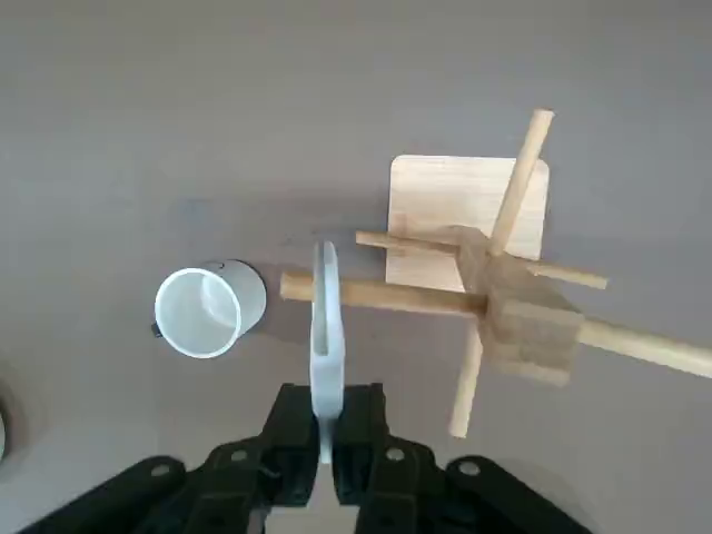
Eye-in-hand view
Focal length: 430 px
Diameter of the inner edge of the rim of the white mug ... 9 centimeters
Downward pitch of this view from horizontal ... 76°
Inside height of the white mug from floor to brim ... 8 centimeters
